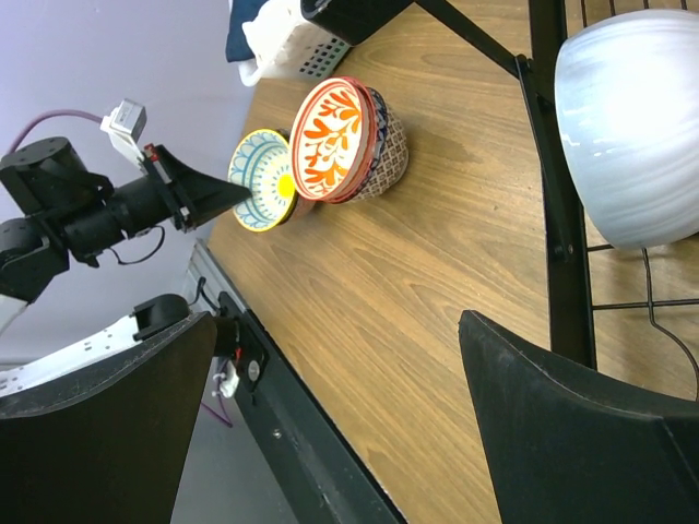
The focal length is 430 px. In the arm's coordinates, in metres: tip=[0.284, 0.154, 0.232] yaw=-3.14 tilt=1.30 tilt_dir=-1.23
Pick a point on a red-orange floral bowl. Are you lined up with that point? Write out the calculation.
Red-orange floral bowl: at (333, 133)
Going straight down, the gripper lands at: (590, 347)
Gap right in the picture ≈ -0.197 m
Gap up in the picture ≈ 0.230 m
Picture right, in the arm's axes = (cos(yaw), sin(yaw)) = (cos(-3.14), sin(-3.14)) = (-1.000, -0.002)
Picture up, in the arm's axes = (-sin(yaw), cos(yaw)) = (0.002, -1.000)
Move = gap right * picture right + gap up * picture up = -0.197 * (-1.000, -0.002) + 0.230 * (0.002, -1.000) = (0.197, -0.230) m
New position = tip + move = (0.284, 0.154) + (0.197, -0.230) = (0.481, -0.076) m
Length of the move = sqrt(0.197^2 + (-0.230)^2) = 0.303 m
Lined up (within 0.02 m)? 0.303 >= 0.02, so no
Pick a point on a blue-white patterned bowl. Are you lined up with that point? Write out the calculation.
Blue-white patterned bowl: at (260, 163)
Going straight down, the gripper lands at: (590, 347)
Gap right in the picture ≈ -0.334 m
Gap up in the picture ≈ 0.249 m
Picture right, in the arm's axes = (cos(yaw), sin(yaw)) = (cos(-3.14), sin(-3.14)) = (-1.000, -0.002)
Picture up, in the arm's axes = (-sin(yaw), cos(yaw)) = (0.002, -1.000)
Move = gap right * picture right + gap up * picture up = -0.334 * (-1.000, -0.002) + 0.249 * (0.002, -1.000) = (0.334, -0.248) m
New position = tip + move = (0.284, 0.154) + (0.334, -0.248) = (0.618, -0.094) m
Length of the move = sqrt(0.334^2 + (-0.248)^2) = 0.416 m
Lined up (within 0.02 m)? 0.416 >= 0.02, so no
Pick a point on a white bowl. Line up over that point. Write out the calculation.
White bowl: at (627, 71)
Going straight down, the gripper lands at: (590, 347)
Gap right in the picture ≈ 0.078 m
Gap up in the picture ≈ 0.102 m
Picture right, in the arm's axes = (cos(yaw), sin(yaw)) = (cos(-3.14), sin(-3.14)) = (-1.000, -0.002)
Picture up, in the arm's axes = (-sin(yaw), cos(yaw)) = (0.002, -1.000)
Move = gap right * picture right + gap up * picture up = 0.078 * (-1.000, -0.002) + 0.102 * (0.002, -1.000) = (-0.078, -0.102) m
New position = tip + move = (0.284, 0.154) + (-0.078, -0.102) = (0.206, 0.052) m
Length of the move = sqrt((-0.078)^2 + (-0.102)^2) = 0.128 m
Lined up already (within 0.02 m)? 0.128 >= 0.02, so no
